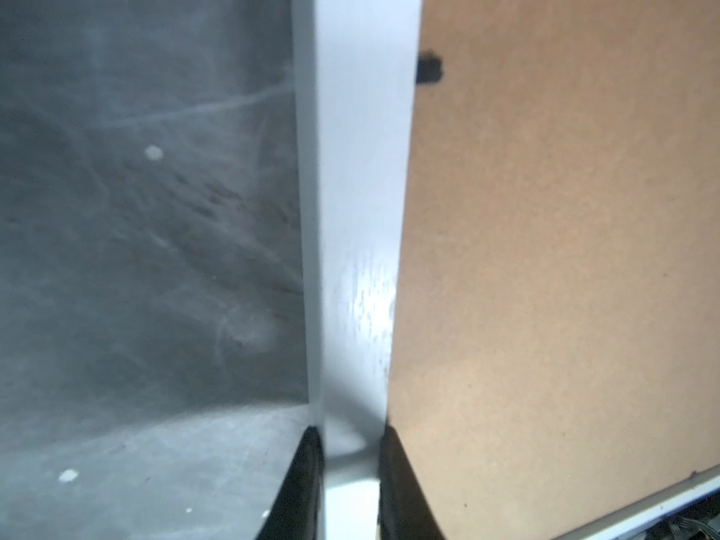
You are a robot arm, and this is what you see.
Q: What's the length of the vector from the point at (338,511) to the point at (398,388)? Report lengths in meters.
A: 0.039 m
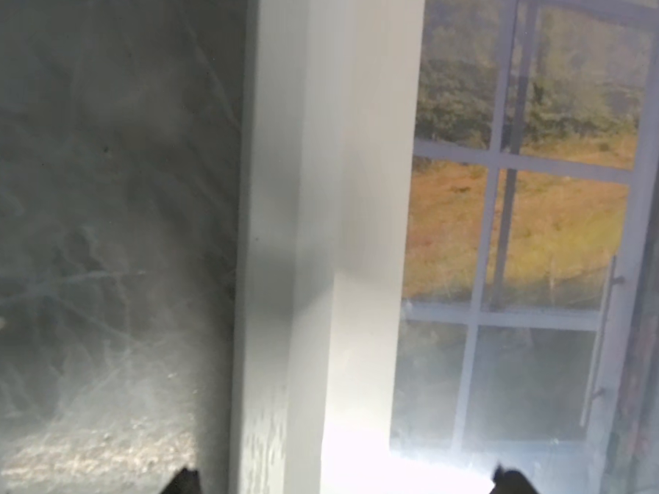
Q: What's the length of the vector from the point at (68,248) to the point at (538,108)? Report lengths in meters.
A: 0.127 m
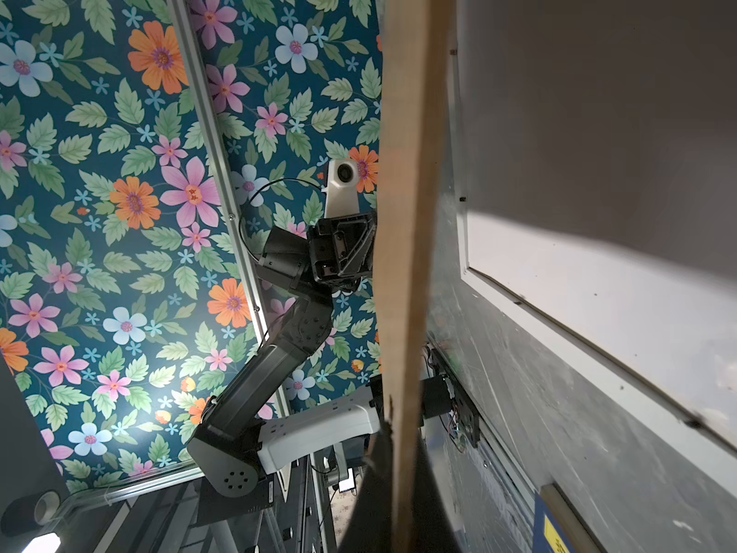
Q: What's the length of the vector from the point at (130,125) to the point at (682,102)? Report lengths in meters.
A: 0.884 m
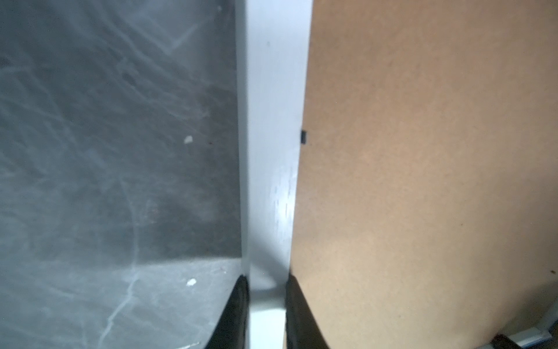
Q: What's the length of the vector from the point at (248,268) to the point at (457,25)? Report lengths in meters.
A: 0.120 m
